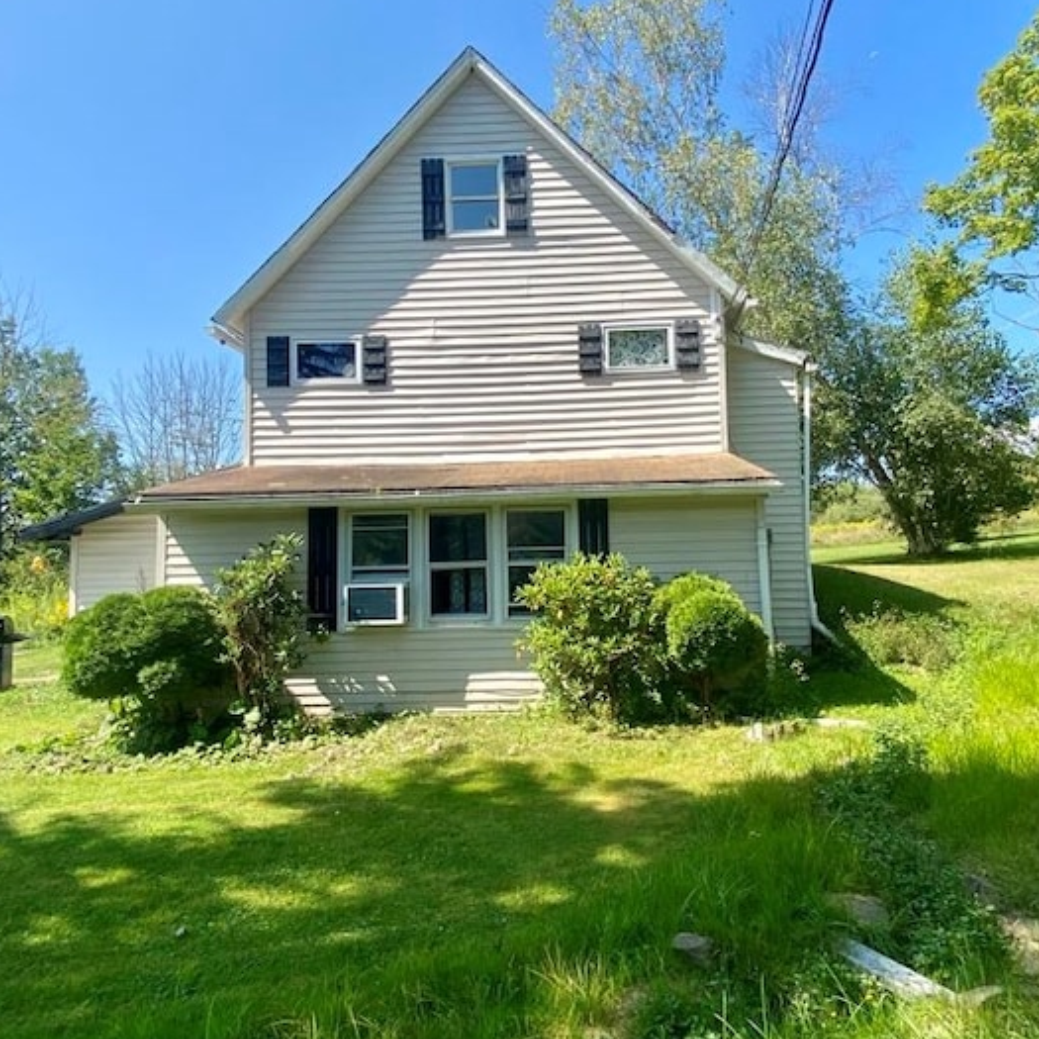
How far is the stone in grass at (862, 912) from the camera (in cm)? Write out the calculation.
Opposite edges: (828, 904), (888, 915)
Actual size ≈ 29.4 cm
Apparent size = sqrt((888 - 828)^2 + (915 - 904)^2) = 61 px
Focal length ≈ 800 px
Depth = focal length * actual size / apparent size = 800 * 29.4 / 61 = 385.6 cm
